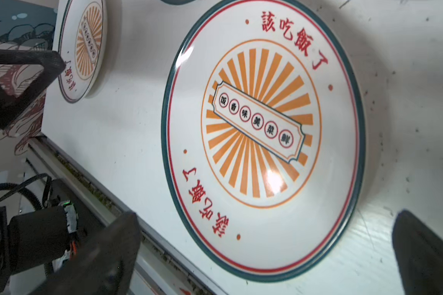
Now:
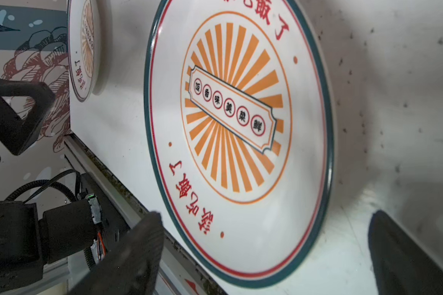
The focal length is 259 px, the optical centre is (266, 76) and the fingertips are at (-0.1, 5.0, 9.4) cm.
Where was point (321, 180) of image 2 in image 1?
[350, 187]
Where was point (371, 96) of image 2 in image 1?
[390, 122]
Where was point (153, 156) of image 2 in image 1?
[166, 162]
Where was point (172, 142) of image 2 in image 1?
[187, 150]
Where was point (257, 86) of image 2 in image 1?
[288, 105]
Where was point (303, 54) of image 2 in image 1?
[339, 84]
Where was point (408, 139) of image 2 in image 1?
[418, 156]
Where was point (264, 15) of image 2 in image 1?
[303, 48]
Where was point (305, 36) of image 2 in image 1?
[345, 70]
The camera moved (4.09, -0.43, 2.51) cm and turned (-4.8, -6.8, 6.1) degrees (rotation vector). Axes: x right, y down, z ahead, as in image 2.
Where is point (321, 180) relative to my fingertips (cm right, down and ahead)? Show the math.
In image 1: (350, 187)
Lens distortion: small
With the camera's turn undone = (350, 187) rotated by (4.8, 6.8, -6.1) degrees = (393, 156)
Disparity in x = 393 - 321 = 72 px
Pixels from centre = 393 - 266 = 127 px
Depth = (focal length * move right - pixels from centre * move ahead) / disparity = (259 * 4.09 - 127 * 2.51) / 72 = (1059.31 - 318.77) / 72 = 740.54 / 72 = 10.3 cm
Right of the camera ≈ 2.2 cm
Down from the camera ≈ 3.9 cm
Offset = (right, down, depth) - fingertips = (2.2, 3.9, 10.3) - (-0.1, 5.0, 9.4) = (2.3, -1.1, 0.9) cm
If I closed now, would that point be between the fingertips? maybe
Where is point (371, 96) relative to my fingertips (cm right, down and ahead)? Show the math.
In image 1: (390, 122)
Lens distortion: small
With the camera's turn undone = (390, 122) rotated by (4.8, 6.8, -6.1) degrees = (432, 86)
Disparity in x = 432 - 371 = 61 px
Pixels from centre = 432 - 266 = 166 px
Depth = (focal length * move right - pixels from centre * move ahead) / disparity = (259 * 4.09 - 166 * 2.51) / 61 = (1059.31 - 416.66) / 61 = 642.65 / 61 = 10.5 cm
Right of the camera = (x - centre x) * depth / focal length = (371 - 266) * 10.5 / 259 = 4.3 cm
Down from the camera = (y - centre y) * depth / focal length = (96 - 76) * 10.5 / 259 = 0.8 cm
Offset = (right, down, depth) - fingertips = (4.3, 0.8, 10.5) - (-0.1, 5.0, 9.4) = (4.4, -4.2, 1.1) cm
If I closed now, would that point be between the fingertips? no
